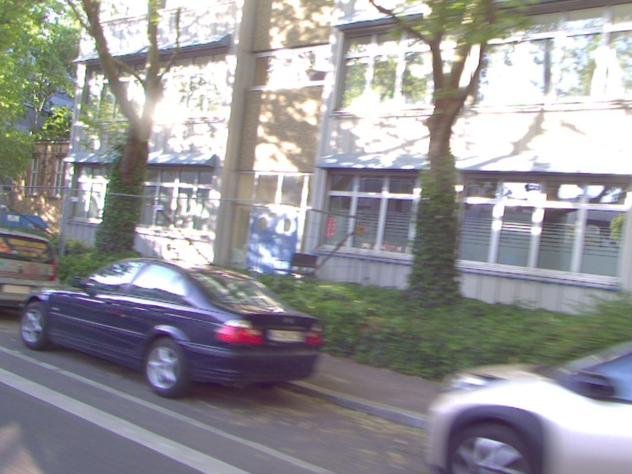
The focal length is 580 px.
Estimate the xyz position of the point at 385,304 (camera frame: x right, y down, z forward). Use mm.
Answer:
(1278, 1171, 10346)

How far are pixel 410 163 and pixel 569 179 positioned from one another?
390cm

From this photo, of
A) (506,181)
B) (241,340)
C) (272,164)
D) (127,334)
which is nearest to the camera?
(241,340)

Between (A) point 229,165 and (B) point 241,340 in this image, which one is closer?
(B) point 241,340

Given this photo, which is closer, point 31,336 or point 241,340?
point 241,340

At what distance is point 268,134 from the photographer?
62.2 feet

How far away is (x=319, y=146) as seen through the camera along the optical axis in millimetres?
16711

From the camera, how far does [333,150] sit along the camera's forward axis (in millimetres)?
16419

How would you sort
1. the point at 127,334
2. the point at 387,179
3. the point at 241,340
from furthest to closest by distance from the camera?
the point at 387,179
the point at 127,334
the point at 241,340

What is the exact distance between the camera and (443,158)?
33.4ft

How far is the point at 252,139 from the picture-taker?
19344 mm

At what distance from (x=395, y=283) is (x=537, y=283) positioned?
3.73 m

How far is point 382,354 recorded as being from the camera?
8.79 metres

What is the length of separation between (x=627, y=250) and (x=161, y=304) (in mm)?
9316

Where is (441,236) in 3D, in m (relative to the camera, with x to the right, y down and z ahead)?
(2.21, -0.01, 10.01)

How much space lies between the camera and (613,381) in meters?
3.55

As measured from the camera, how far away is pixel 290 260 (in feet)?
58.7

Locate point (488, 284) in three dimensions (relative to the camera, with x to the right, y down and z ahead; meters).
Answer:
(4.04, 1.04, 13.01)

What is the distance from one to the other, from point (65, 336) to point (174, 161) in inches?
512

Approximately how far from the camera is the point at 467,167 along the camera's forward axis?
1328cm

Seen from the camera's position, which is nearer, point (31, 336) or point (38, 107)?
point (31, 336)

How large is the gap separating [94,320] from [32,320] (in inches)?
57.9

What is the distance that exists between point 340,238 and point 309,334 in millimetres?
7136
